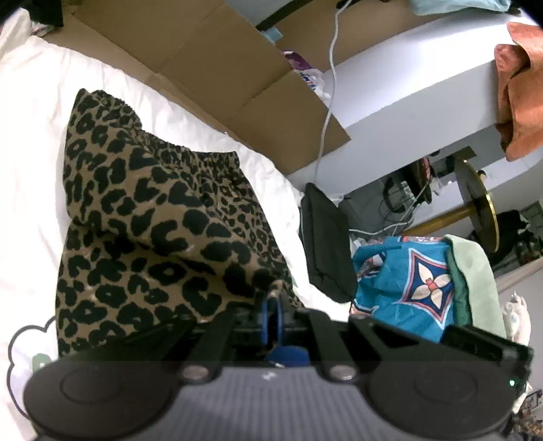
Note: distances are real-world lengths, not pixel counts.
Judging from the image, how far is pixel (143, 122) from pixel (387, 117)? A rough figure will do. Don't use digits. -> Twenty inches.
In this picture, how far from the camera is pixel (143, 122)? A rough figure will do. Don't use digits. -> Twelve inches.
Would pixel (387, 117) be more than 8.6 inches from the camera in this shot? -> Yes.
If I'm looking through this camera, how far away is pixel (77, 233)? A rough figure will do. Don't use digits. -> Seven inches.
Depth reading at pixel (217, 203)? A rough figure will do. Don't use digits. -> Fourteen inches.
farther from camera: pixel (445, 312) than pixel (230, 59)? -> Yes.
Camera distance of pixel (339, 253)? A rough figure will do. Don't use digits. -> Twenty-three inches.
